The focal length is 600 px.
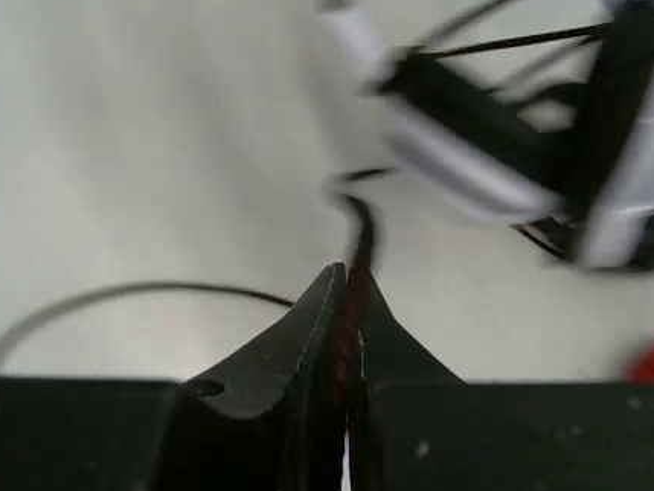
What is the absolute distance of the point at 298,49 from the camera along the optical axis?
0.49 metres

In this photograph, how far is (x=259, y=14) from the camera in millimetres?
483

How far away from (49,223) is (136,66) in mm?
131

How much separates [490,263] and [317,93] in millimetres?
199

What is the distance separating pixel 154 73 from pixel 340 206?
0.552 ft

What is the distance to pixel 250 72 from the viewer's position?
46.6 centimetres

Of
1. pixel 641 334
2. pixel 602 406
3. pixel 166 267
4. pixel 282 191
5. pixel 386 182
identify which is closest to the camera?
pixel 602 406

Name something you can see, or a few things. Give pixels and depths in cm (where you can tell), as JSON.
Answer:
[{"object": "white cups", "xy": [653, 130], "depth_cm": 21.4}, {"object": "braided cable", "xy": [359, 240]}]

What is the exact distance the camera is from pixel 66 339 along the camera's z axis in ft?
1.24

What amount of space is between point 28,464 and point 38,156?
41.0 cm

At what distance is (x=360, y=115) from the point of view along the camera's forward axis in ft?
1.61

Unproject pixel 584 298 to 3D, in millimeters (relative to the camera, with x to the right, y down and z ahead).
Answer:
(227, 46, 514)

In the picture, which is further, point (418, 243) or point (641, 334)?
point (641, 334)

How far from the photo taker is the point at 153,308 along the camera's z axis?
0.40 metres

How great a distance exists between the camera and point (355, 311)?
11.3 centimetres

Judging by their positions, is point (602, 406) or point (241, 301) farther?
point (241, 301)

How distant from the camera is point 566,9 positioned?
61.0cm

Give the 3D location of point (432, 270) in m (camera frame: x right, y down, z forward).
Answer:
(0.084, 0.020, 0.472)
